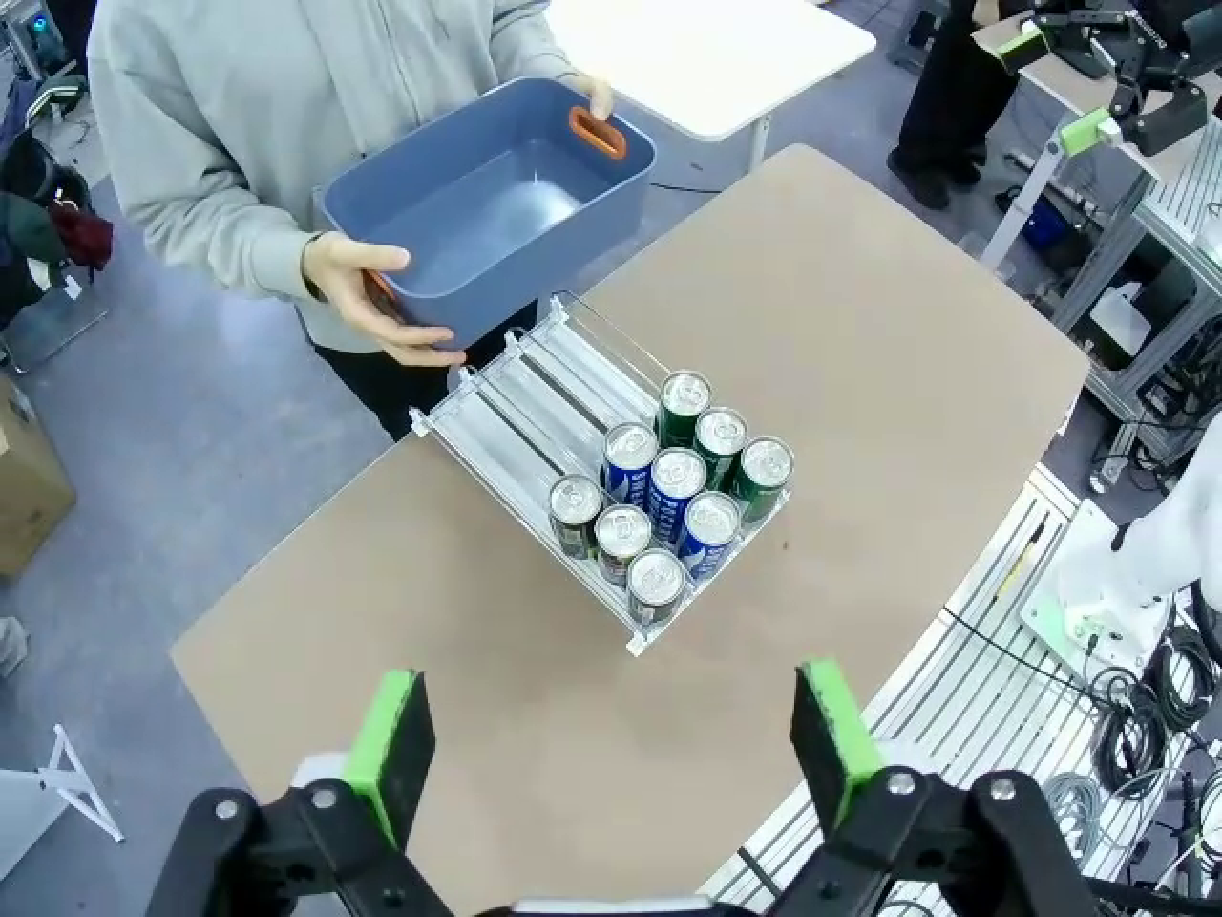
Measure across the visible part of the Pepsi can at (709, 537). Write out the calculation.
True span ~ 4.5 cm
Edges: (683, 525), (728, 546)
Span in pixels = sqrt((728 - 683)**2 + (546 - 525)**2) = 50 px
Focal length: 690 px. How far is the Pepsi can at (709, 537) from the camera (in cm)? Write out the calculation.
Depth = focal length * true span / span in pixels = 690 * 4.5 / 50 = 62.1 cm
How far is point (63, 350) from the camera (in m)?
1.931
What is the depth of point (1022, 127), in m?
2.508
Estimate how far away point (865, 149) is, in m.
2.331
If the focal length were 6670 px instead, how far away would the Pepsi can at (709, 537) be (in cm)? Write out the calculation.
Depth = focal length * true span / span in pixels = 6670 * 4.5 / 50 = 600.3 cm
